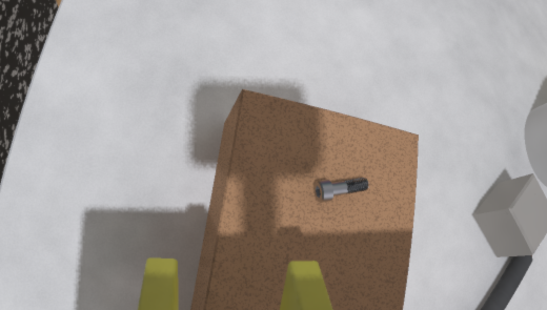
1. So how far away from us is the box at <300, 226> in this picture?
approx. 17.3cm
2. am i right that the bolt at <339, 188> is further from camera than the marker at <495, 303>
no
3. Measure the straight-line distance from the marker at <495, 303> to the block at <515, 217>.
approx. 5.8cm
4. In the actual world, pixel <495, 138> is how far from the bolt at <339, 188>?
approx. 17.7cm
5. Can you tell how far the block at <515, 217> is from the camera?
approx. 22.7cm
